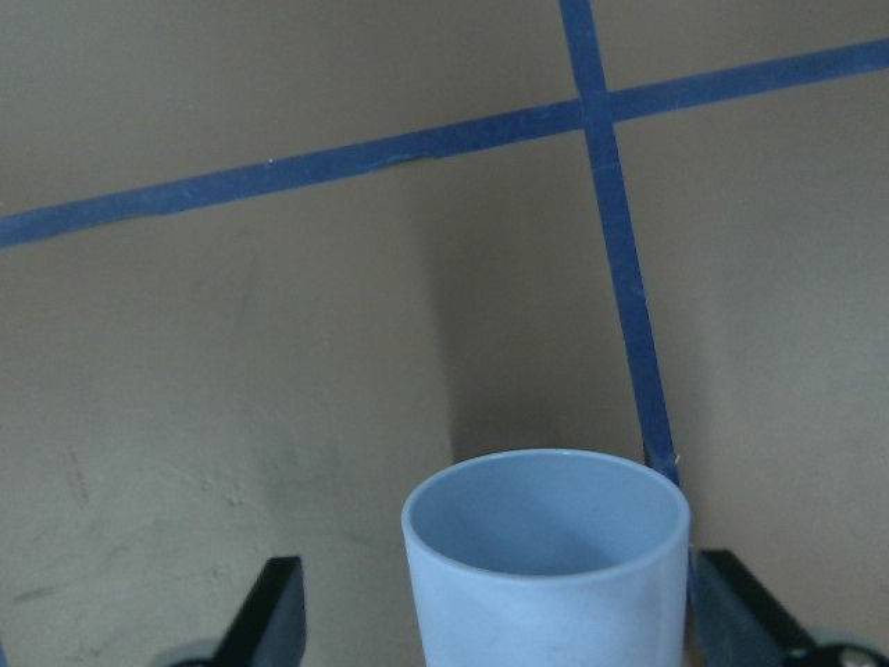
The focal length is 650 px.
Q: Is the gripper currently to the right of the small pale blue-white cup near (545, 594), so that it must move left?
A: No
